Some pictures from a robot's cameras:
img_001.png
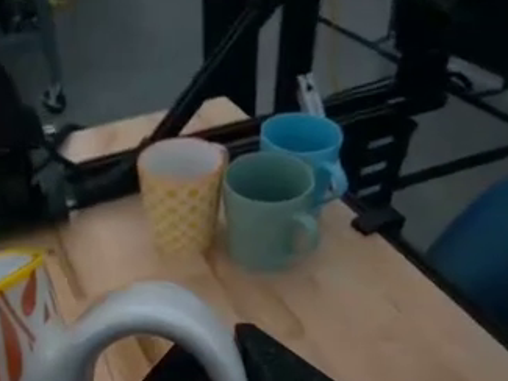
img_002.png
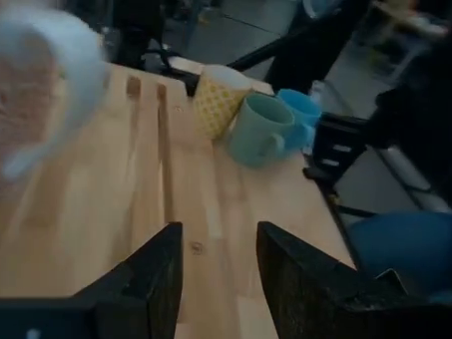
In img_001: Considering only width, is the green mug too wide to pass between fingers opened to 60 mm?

Yes

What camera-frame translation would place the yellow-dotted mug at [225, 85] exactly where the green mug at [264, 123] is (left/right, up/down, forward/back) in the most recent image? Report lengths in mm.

58 mm to the right, then 62 mm down, then 17 mm back

